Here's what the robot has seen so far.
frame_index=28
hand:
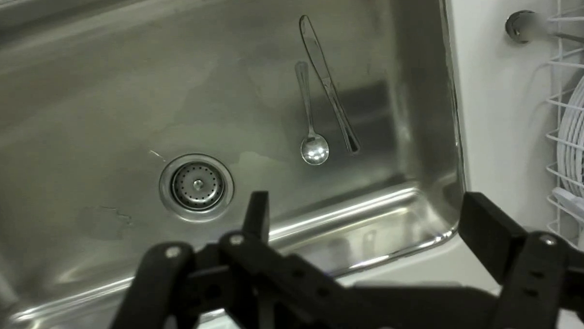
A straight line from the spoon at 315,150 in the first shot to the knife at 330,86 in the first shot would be 9.9 centimeters long.
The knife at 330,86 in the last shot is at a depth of 52.3 centimeters.
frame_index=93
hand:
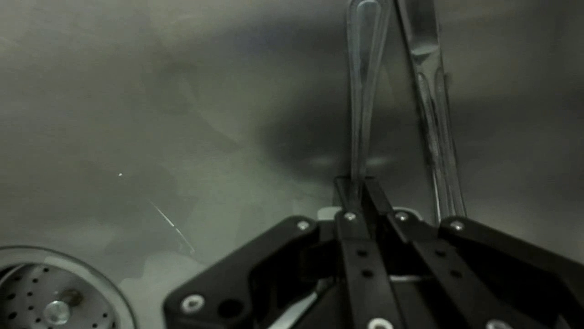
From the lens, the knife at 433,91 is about 15.8 centimeters away.
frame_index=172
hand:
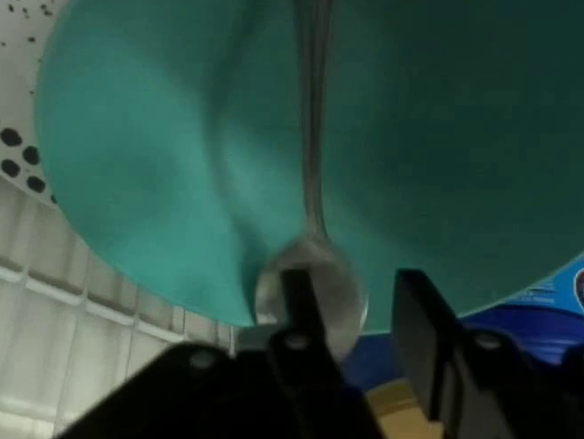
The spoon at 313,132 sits 22.5 centimeters from the camera.
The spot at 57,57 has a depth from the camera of 16.1 centimeters.
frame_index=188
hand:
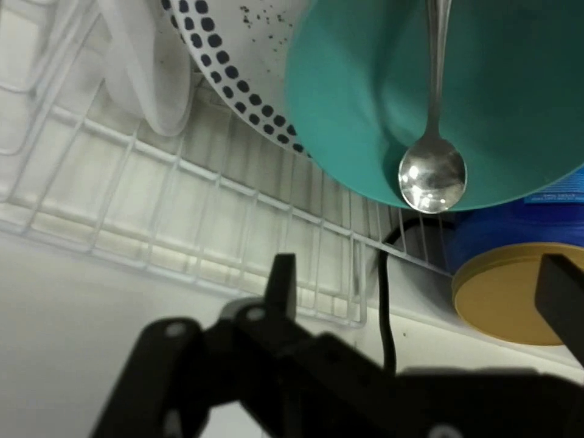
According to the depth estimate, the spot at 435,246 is 48.6 centimeters from the camera.
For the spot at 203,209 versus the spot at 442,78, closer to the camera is the spot at 442,78.
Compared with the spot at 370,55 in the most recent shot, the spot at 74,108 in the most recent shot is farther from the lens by 7.8 centimeters.
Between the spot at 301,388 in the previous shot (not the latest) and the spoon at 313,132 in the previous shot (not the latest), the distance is 13.3 centimeters.
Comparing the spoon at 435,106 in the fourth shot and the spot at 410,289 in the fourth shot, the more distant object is the spot at 410,289 in the fourth shot.
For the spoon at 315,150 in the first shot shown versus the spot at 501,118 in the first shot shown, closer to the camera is the spot at 501,118 in the first shot shown.
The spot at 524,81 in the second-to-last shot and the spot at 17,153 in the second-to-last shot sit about 18.7 centimeters from each other.
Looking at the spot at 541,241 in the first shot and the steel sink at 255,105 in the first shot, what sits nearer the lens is the spot at 541,241 in the first shot.
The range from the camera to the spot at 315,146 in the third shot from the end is 16.4 centimeters.
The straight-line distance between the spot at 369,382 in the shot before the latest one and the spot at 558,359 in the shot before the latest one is 10.2 centimeters.
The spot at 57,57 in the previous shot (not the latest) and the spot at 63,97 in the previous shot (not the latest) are 1.9 centimeters apart.
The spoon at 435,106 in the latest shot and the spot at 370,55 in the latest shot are 4.8 centimeters apart.
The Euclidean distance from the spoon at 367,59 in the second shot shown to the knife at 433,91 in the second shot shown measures 3.5 centimeters.
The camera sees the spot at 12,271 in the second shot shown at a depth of 18.6 centimeters.
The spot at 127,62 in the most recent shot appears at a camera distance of 26.6 centimeters.
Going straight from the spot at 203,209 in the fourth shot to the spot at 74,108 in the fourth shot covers 11.6 centimeters.
